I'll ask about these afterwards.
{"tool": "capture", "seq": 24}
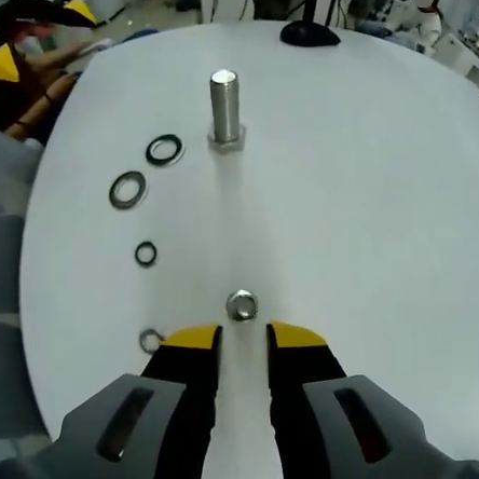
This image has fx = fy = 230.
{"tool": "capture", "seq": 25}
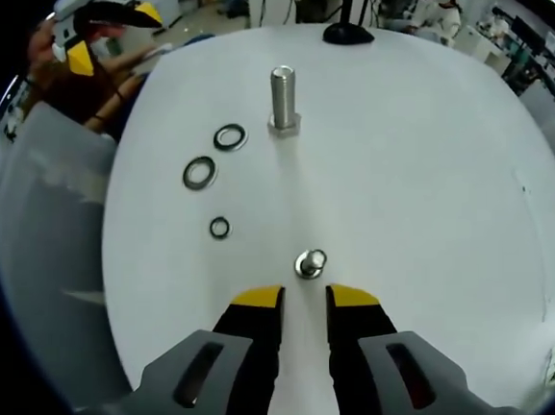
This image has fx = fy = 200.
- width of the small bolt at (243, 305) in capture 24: 1.9 cm.
